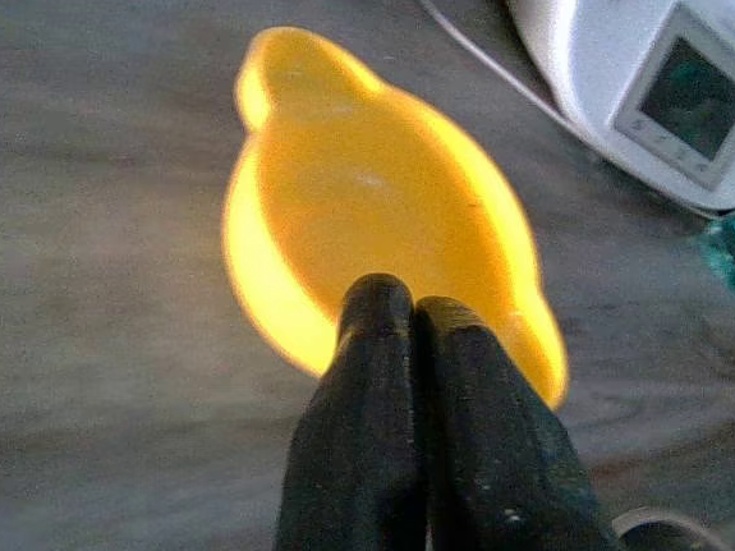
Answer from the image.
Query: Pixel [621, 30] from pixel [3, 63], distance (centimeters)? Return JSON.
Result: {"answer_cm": 30.5}
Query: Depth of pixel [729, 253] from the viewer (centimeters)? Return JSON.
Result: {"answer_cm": 39.3}
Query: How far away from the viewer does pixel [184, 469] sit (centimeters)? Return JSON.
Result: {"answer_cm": 14.3}
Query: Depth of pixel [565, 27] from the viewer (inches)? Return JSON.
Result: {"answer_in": 12.2}
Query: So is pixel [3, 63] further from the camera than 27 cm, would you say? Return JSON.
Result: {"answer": false}
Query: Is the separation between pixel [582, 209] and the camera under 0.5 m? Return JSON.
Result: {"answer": true}
